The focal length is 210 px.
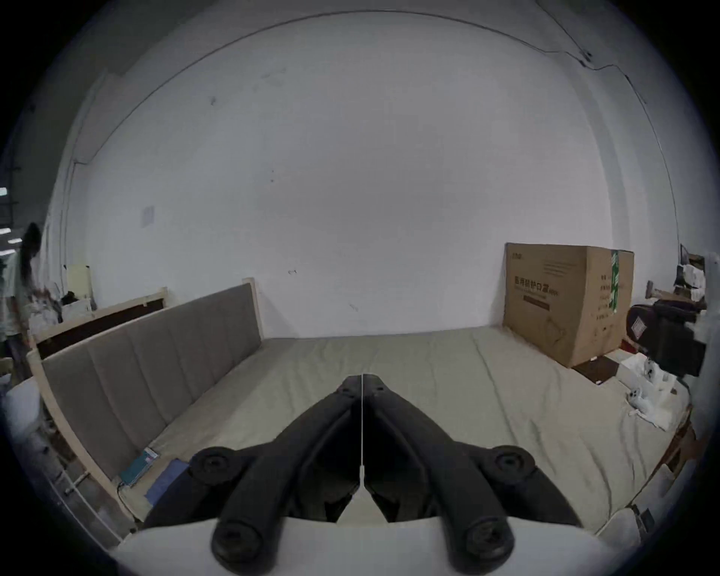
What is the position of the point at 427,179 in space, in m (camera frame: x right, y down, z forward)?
(0.362, -0.596, 1.024)

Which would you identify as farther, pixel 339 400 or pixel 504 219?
pixel 504 219

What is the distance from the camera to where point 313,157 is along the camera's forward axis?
3.371 ft

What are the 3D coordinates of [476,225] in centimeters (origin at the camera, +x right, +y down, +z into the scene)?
(65.3, -36.0, 105.5)

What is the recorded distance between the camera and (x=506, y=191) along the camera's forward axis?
3.271 ft

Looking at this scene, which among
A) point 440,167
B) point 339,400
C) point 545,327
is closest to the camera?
point 339,400

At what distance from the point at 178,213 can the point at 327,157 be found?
115.4 cm

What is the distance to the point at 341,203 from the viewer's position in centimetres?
107.4

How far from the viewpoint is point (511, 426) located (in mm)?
404

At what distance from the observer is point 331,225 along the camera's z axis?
109.8cm

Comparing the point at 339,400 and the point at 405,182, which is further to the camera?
the point at 405,182

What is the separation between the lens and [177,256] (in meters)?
1.17

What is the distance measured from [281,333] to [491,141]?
1.76 metres

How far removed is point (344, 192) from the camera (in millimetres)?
1061

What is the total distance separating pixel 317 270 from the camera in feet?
3.76

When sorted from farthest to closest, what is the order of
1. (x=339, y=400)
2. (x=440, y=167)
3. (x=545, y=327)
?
(x=440, y=167), (x=545, y=327), (x=339, y=400)

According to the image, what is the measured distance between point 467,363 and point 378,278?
0.62m

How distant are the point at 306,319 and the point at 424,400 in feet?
2.65

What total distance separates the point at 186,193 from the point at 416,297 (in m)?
1.71

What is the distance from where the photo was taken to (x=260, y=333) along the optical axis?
1.18 meters

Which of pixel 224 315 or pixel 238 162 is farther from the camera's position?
pixel 238 162

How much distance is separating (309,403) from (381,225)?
2.932 feet

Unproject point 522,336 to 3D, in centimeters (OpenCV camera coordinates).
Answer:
(87.5, 25.8, 91.5)
